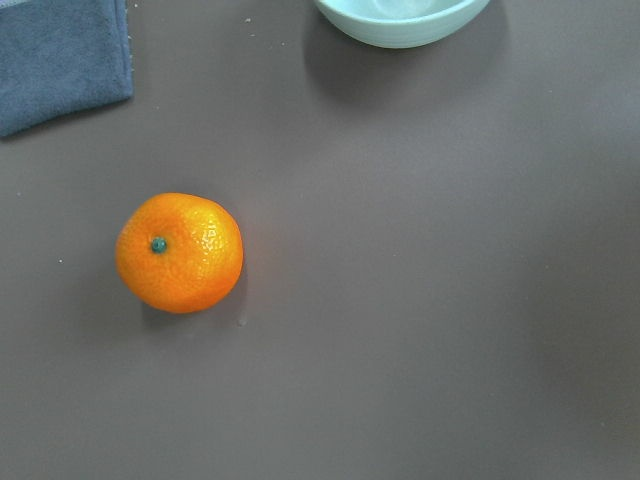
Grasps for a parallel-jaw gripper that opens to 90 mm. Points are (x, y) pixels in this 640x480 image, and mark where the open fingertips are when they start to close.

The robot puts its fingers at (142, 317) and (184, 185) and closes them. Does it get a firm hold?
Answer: Yes

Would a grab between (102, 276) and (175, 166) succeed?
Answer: No

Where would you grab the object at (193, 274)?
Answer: [[157, 325], [216, 186]]

